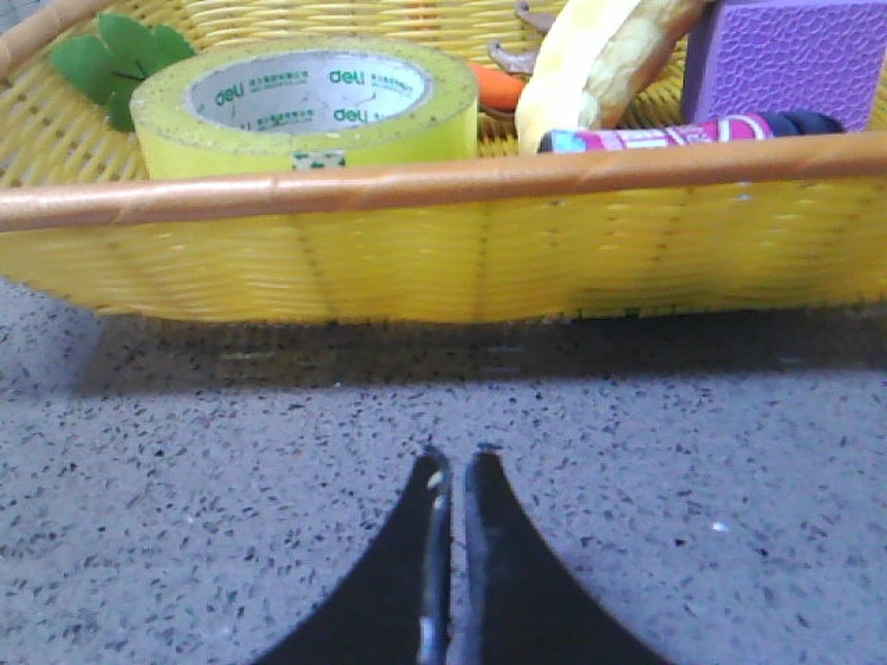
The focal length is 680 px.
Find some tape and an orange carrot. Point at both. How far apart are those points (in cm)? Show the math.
Tape: pixel (300, 103), depth ≈ 26.6 cm
Orange carrot: pixel (501, 89), depth ≈ 30.8 cm
Offset across the image ≈ 8.4 cm
Depth offset = 30.8 - 26.6 = 4.2 cm
Distance = √(offset across the image² + depth offset²) = √(8.4² + 4.2²) = 9.4 cm
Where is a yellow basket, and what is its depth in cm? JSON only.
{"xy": [746, 225], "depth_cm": 16.0}
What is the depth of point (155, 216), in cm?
14.6
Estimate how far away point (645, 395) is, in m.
0.187
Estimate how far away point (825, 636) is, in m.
0.134
